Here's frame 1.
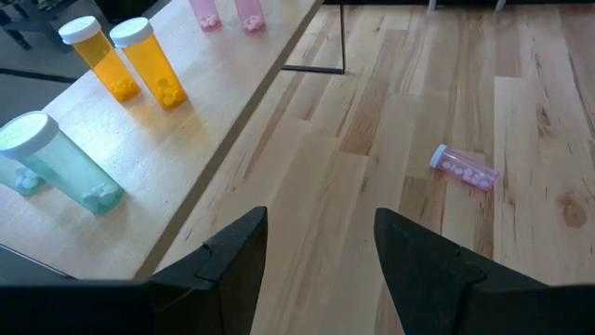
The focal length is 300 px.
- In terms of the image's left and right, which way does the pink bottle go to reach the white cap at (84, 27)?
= left
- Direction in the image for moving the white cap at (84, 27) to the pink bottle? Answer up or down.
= down
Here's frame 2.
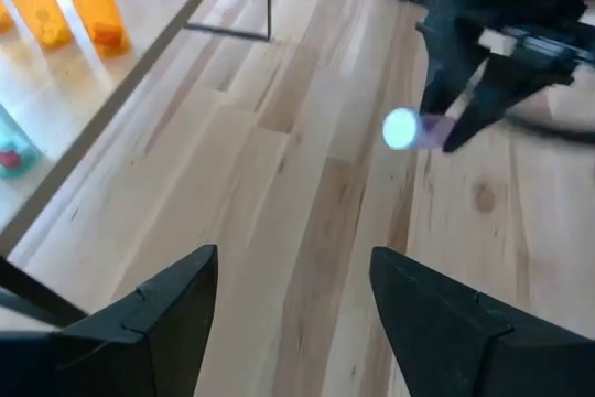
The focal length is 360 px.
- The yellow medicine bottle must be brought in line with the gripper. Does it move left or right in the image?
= right
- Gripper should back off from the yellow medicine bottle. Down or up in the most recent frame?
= down
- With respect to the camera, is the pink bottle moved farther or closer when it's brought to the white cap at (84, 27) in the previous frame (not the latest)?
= closer
